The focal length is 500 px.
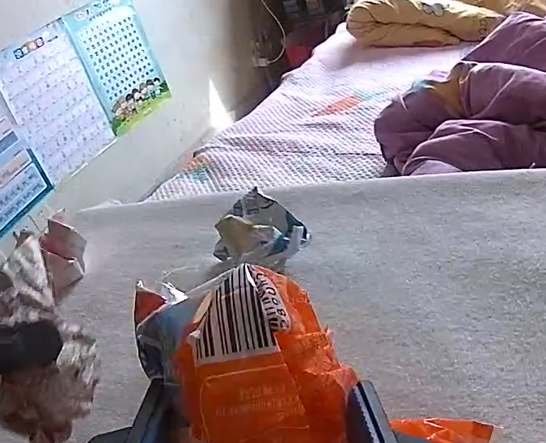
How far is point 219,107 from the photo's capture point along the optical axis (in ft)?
8.618

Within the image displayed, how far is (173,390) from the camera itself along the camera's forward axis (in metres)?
0.105

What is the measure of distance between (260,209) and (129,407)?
14.5cm

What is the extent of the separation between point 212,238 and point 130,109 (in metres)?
1.895

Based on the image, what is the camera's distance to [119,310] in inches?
12.95

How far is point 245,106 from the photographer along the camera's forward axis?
2808mm

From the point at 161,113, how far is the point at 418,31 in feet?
4.056

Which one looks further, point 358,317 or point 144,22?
point 144,22

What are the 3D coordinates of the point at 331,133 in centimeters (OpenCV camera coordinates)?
(14.5, -22.0, 122.7)

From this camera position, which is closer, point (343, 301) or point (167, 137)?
point (343, 301)

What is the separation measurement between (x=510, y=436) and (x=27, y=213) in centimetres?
182.2

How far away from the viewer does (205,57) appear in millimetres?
2498

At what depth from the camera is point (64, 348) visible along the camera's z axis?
19.7cm

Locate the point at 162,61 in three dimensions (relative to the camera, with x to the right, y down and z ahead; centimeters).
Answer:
(-51.4, -77.0, 224.4)

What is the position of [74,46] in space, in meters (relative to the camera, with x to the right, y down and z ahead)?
(-0.789, -0.722, 1.808)

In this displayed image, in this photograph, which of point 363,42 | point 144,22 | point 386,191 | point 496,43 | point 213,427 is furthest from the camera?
point 144,22

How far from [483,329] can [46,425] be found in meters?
0.211

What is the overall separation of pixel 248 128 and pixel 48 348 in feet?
4.073

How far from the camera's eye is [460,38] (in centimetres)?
153.9

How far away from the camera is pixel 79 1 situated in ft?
5.917

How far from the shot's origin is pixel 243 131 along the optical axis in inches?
54.18

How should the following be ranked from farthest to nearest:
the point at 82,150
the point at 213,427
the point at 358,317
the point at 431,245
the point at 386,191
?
1. the point at 82,150
2. the point at 386,191
3. the point at 431,245
4. the point at 358,317
5. the point at 213,427

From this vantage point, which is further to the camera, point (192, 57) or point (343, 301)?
point (192, 57)
